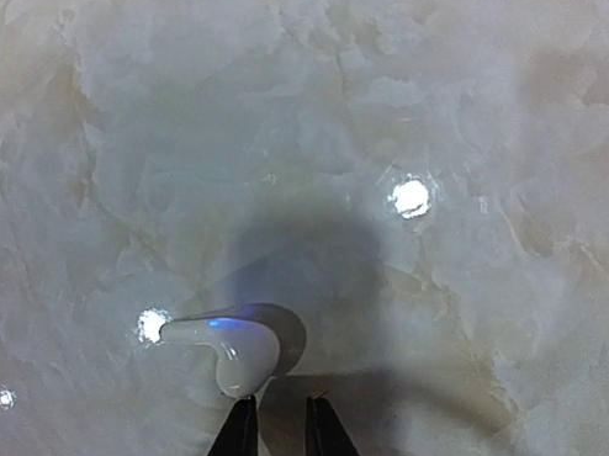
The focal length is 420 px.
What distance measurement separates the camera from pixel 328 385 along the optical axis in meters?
0.100

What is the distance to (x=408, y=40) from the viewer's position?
0.100 m

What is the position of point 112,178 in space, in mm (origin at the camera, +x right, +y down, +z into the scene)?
(-54, -14, 110)

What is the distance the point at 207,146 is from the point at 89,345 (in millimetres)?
68

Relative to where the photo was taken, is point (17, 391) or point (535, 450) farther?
point (17, 391)

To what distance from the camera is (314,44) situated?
104mm

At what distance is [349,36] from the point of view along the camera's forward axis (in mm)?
103

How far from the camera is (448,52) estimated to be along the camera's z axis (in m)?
0.099

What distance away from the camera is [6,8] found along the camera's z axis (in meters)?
0.120

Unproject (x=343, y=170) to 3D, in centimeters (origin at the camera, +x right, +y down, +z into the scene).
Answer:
(0.9, -1.4, 10.2)

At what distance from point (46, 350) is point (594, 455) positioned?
0.167m

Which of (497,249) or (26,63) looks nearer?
(497,249)

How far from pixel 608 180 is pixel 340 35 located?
0.082 meters

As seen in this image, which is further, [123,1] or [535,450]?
[123,1]

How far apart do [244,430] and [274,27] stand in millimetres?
99

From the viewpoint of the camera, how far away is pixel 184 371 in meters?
0.105

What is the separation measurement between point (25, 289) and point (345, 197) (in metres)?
0.103

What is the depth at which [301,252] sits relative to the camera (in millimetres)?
102

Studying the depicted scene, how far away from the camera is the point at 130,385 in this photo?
0.107 meters

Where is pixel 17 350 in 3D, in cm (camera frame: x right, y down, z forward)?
(-9.4, 4.2, 11.3)

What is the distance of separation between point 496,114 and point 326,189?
1.89 inches
